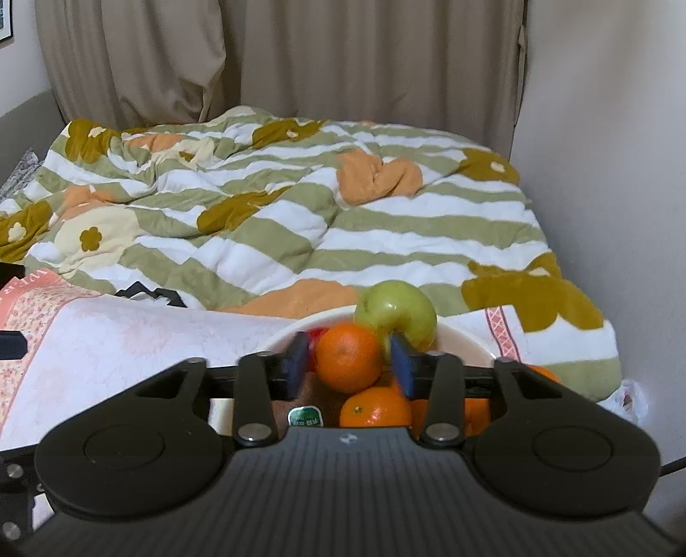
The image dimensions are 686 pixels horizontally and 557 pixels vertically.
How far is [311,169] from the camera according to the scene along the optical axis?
2.596 ft

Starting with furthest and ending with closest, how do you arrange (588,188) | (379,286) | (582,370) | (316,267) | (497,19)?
(497,19) → (588,188) → (316,267) → (582,370) → (379,286)

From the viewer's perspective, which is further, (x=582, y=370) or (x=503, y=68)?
(x=503, y=68)

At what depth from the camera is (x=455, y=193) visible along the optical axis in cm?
72.6

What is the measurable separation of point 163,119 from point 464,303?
1340mm

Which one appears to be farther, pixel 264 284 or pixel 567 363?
pixel 264 284

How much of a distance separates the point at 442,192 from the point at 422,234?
163 mm

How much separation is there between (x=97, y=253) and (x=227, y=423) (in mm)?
686

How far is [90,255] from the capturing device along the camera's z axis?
57.7cm

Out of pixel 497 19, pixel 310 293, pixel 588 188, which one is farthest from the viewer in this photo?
pixel 497 19

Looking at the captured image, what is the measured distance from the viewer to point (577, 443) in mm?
45

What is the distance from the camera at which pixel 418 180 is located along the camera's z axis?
29.58 inches

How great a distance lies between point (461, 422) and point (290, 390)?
5.5cm

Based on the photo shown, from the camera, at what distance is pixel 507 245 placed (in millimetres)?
600

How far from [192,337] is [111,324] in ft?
0.320

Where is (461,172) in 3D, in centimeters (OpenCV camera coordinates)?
(31.0, -25.6, 81.1)

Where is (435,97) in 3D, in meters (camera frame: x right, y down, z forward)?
(0.349, -0.671, 1.113)

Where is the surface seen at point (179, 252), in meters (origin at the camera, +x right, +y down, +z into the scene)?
(-0.345, -0.030, 0.594)

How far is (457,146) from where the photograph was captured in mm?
935

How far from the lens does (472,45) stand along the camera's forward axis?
3.016 feet

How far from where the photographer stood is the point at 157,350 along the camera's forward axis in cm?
23.2

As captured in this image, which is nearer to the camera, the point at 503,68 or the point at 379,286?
the point at 379,286

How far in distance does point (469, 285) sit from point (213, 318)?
35.1 cm
